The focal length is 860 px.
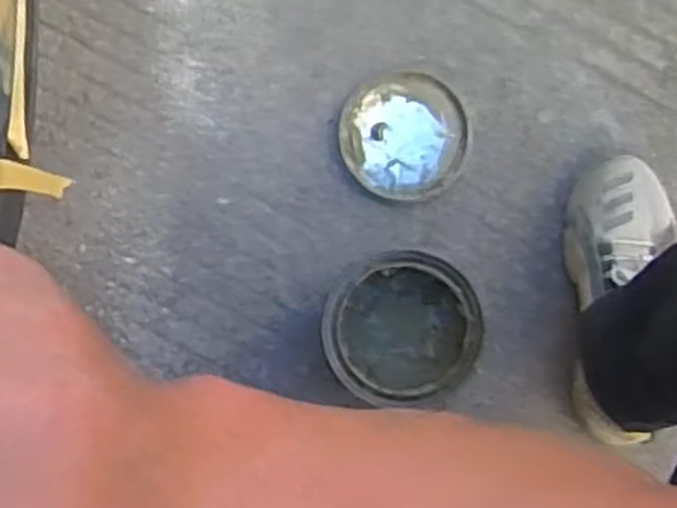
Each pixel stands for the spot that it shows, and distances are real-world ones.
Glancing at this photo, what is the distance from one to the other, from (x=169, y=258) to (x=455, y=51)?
0.330 metres

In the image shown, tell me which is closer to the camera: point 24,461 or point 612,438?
point 24,461

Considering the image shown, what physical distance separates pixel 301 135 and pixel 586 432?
1.256 ft

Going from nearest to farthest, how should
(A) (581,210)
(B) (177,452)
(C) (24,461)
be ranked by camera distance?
1. (C) (24,461)
2. (B) (177,452)
3. (A) (581,210)

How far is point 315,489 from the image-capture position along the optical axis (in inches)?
9.53

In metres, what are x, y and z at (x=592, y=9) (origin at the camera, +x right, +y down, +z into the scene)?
(0.233, -0.223, 0.807)

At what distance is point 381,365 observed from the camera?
2.631 feet

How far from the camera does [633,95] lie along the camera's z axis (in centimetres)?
79.2

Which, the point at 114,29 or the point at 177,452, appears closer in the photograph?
the point at 177,452

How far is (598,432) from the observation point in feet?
2.576

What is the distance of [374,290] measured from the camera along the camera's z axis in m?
0.807

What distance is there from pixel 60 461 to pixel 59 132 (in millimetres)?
733

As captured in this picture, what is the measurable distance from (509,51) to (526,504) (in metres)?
0.591

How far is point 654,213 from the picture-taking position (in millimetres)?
770

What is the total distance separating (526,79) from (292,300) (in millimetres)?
296

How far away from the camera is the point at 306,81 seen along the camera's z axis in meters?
0.812

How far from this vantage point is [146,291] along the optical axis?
802 millimetres

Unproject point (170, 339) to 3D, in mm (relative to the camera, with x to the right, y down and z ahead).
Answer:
(-159, 82, 808)

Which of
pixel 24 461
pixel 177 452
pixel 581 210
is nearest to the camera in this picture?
pixel 24 461

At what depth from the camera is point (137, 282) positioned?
80.4 centimetres

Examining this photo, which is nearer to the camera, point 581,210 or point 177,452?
point 177,452

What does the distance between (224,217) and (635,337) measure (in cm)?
37.6

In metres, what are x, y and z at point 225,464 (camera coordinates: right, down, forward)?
(-0.030, 0.056, 0.223)
